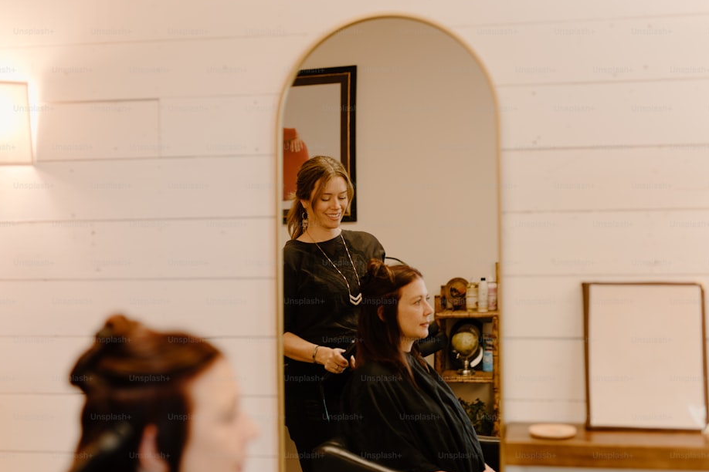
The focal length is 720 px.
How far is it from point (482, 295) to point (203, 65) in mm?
913

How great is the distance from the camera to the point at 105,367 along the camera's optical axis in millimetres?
1847

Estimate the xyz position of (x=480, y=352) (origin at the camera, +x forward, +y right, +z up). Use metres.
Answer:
(1.70, 0.30, -0.28)

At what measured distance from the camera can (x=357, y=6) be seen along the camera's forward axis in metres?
1.80

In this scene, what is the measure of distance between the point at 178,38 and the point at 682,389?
4.88 feet

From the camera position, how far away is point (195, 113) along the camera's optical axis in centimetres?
184

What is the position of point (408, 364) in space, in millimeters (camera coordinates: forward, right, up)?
(1708, 127, -305)

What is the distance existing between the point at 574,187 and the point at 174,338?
106cm

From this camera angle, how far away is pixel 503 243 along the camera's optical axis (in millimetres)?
1730

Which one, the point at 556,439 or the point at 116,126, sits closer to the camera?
the point at 556,439

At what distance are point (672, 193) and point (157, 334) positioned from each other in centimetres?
131

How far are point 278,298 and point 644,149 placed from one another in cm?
94

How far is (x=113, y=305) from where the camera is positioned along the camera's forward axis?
1.85 meters

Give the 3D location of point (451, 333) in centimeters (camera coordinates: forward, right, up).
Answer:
(170, 23, -23)

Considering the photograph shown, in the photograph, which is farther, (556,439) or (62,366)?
(62,366)

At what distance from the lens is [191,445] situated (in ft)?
5.77

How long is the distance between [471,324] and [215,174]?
74 cm

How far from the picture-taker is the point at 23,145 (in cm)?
183

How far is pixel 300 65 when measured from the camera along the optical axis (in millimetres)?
1795

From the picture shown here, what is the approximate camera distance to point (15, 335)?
6.18ft
